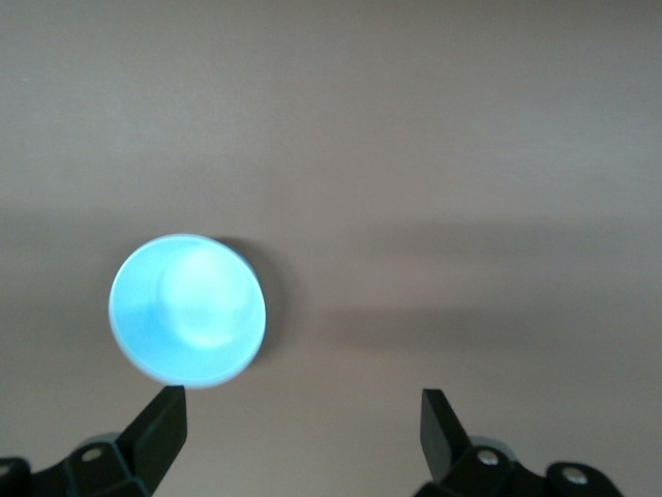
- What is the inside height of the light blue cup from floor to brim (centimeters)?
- 4.0 centimeters
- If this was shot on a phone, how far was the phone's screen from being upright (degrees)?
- 80°
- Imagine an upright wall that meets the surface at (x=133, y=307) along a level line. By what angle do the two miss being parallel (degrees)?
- 21°
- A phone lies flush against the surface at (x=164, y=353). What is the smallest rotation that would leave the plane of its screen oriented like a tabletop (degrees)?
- 70°
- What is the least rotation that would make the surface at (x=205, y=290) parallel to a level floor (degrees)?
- 2°
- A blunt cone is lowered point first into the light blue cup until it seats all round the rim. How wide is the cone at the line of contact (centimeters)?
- 11.4 centimeters
